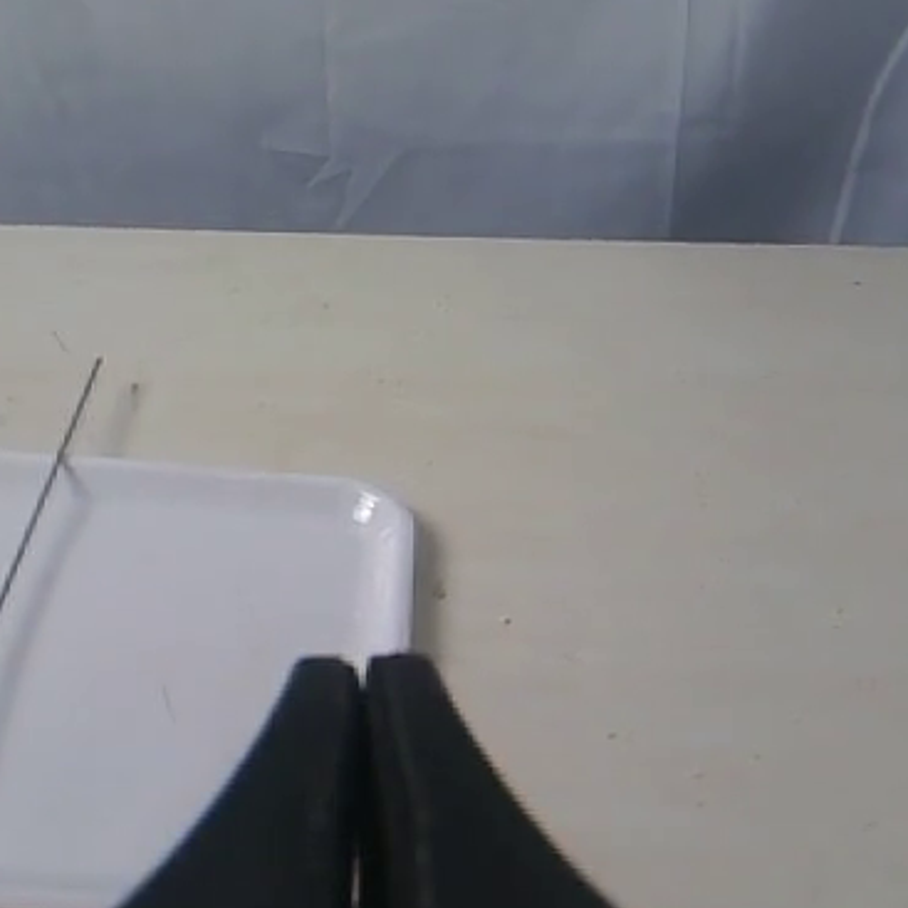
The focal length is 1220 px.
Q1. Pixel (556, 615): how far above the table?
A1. 0 cm

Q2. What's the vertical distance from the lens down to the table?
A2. 27 cm

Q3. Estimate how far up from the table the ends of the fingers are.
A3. 18 cm

